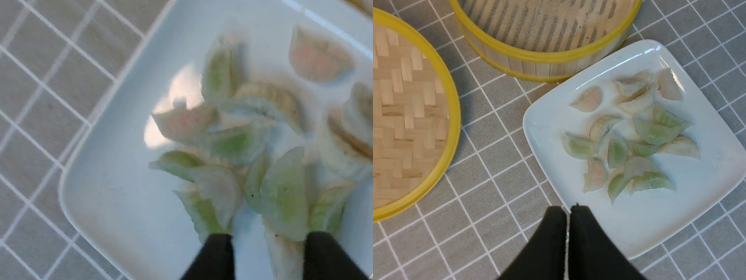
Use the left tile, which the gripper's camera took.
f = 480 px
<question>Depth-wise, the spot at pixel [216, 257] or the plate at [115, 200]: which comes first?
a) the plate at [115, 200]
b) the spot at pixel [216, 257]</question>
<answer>b</answer>
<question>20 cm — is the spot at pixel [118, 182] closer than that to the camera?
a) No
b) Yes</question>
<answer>a</answer>
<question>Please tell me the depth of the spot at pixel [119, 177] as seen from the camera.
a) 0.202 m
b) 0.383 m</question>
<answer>b</answer>
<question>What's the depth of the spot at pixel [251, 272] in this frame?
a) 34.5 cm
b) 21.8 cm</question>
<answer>a</answer>
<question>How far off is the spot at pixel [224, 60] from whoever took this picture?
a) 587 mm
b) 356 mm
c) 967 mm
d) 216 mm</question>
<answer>b</answer>
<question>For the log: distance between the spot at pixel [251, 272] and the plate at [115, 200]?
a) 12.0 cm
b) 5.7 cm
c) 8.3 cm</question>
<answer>a</answer>
